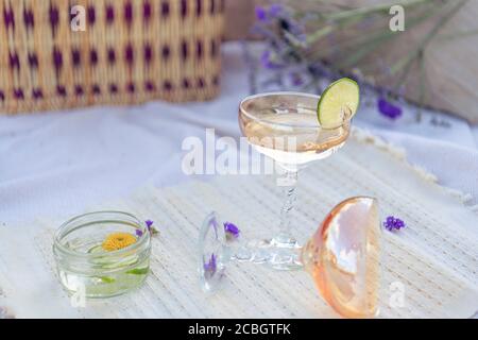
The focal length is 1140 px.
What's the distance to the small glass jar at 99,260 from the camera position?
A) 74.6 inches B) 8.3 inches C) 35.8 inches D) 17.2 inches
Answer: C
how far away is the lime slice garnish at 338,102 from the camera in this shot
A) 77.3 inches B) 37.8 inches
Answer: B
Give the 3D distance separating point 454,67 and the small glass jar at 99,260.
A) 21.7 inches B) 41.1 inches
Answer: A
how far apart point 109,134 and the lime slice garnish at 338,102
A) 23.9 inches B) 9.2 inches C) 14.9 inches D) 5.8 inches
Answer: C
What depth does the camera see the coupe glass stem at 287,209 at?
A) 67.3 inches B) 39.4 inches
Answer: B
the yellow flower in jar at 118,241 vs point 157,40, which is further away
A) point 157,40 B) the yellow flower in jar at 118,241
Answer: A
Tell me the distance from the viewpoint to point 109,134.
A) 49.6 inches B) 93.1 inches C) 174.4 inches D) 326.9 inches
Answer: A
